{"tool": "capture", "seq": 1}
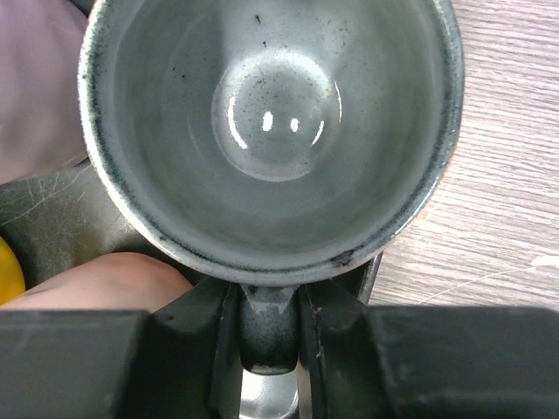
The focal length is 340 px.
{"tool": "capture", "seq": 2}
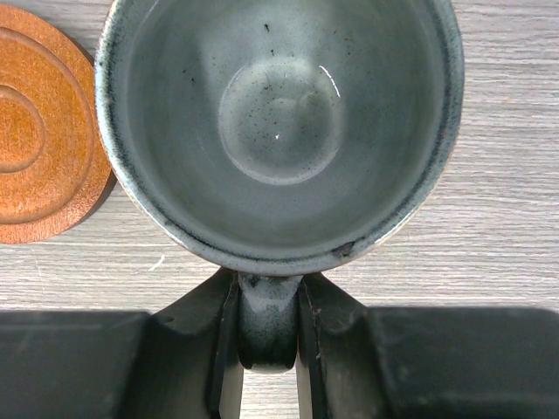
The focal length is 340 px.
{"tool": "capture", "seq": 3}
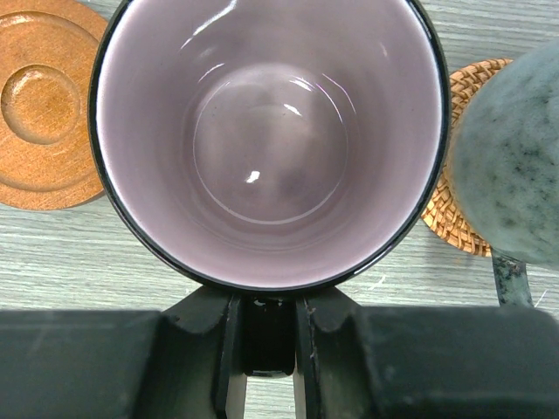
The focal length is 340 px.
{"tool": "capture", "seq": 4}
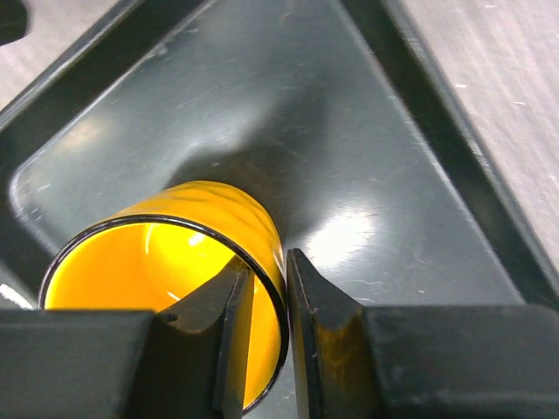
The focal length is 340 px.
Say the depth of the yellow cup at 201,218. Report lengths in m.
Roughly 0.115 meters.
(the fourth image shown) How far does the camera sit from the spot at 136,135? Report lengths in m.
Roughly 0.185 meters.
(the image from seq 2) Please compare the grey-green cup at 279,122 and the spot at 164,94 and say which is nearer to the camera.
The spot at 164,94.
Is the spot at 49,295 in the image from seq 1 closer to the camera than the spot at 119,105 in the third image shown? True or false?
False.
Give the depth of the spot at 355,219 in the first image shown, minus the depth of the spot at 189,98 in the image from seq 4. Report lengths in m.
-0.092 meters.
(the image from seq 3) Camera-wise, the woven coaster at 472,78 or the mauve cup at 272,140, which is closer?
The mauve cup.
